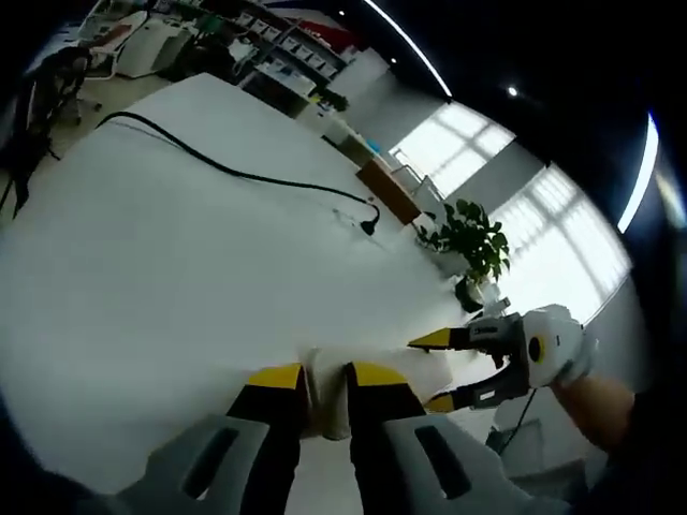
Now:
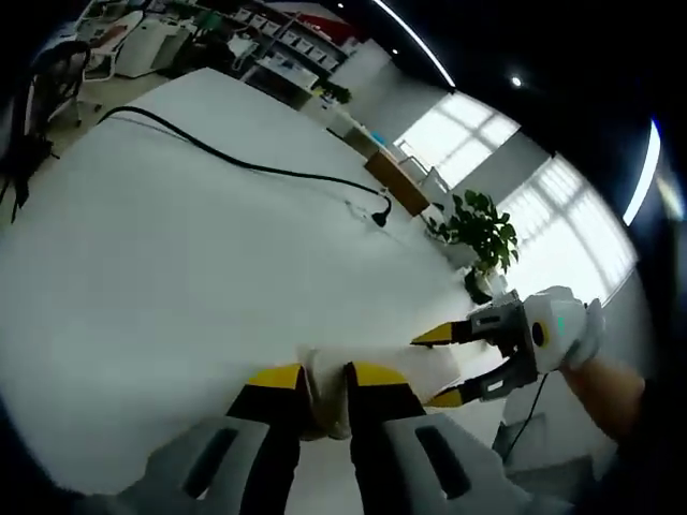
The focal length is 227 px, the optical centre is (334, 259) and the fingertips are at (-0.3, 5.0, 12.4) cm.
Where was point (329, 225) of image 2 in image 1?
[319, 234]
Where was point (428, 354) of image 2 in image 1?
[425, 358]
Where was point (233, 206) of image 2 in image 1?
[223, 213]
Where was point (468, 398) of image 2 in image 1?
[460, 405]
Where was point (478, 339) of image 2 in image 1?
[472, 348]
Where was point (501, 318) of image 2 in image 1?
[499, 329]
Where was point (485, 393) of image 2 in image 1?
[477, 401]
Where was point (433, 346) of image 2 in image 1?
[429, 350]
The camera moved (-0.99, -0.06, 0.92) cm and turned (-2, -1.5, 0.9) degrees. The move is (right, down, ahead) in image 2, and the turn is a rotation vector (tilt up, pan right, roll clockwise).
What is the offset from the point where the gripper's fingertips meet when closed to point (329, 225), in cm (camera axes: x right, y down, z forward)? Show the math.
In image 1: (319, 234)
Lens distortion: small
Corrected for the turn = (319, 234) rotated by (2, 1.5, -0.9) degrees = (324, 226)
Shift in x = 324 - 329 = -5 px, too small to triangulate
Estimated depth ≈ 33.3 cm
Right of the camera = (x - centre x) * depth / focal length = (329 - 334) * 33.3 / 227 = -0.7 cm
Down from the camera = (y - centre y) * depth / focal length = (225 - 259) * 33.3 / 227 = -5.0 cm
Offset = (right, down, depth) - fingertips = (-0.7, -5.0, 33.3) - (-0.3, 5.0, 12.4) = (-0.4, -10.0, 20.9) cm
Would the fingertips close on that exact spot? no
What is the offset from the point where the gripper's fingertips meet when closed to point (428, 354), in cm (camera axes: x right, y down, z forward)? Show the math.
In image 1: (425, 358)
Lens distortion: too large to triangulate
Estimated depth ≈ 22.2 cm
Right of the camera ≈ 10.6 cm
Down from the camera ≈ 10.7 cm
Offset = (right, down, depth) - fingertips = (10.6, 10.7, 22.2) - (-0.3, 5.0, 12.4) = (10.9, 5.7, 9.8) cm
Would the fingertips close on that exact spot? no
